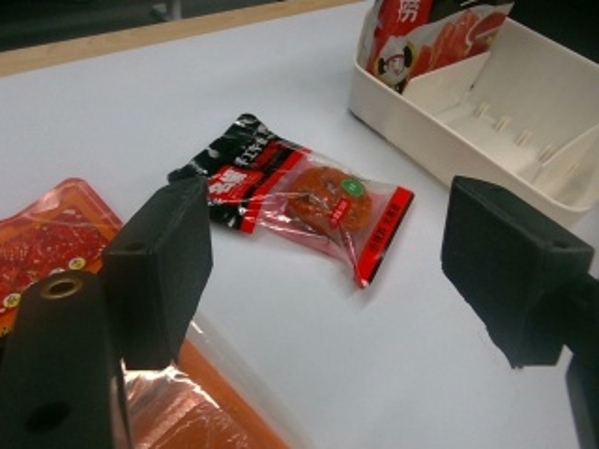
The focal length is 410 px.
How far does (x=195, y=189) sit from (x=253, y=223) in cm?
17.2

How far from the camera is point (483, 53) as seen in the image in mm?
383

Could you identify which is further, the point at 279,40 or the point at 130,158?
the point at 279,40

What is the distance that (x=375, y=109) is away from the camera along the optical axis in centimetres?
35.5

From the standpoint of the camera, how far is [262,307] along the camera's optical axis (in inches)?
9.48

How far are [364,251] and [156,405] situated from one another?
0.481 ft

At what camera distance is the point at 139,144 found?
1.030ft

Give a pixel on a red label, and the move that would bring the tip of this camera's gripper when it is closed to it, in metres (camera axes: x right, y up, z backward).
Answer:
(337, 210), offset (0.020, 0.005, -0.160)

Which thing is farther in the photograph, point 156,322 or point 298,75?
point 298,75

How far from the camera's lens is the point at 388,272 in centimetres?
27.3

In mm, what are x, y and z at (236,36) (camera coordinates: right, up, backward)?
(-70, 211, -456)

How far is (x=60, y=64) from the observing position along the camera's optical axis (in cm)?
36.6

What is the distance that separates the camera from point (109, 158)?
300mm

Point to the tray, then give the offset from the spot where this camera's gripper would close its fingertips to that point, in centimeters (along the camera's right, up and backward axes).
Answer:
(560, 120), offset (22.9, 8.9, -25.3)

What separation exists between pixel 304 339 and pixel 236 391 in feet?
0.155

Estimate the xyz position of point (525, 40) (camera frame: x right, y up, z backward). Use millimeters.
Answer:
(204, 167, -363)

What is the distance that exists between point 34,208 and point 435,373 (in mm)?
258

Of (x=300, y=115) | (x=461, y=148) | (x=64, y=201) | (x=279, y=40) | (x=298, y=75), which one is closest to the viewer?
(x=64, y=201)

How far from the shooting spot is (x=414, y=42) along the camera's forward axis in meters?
0.334
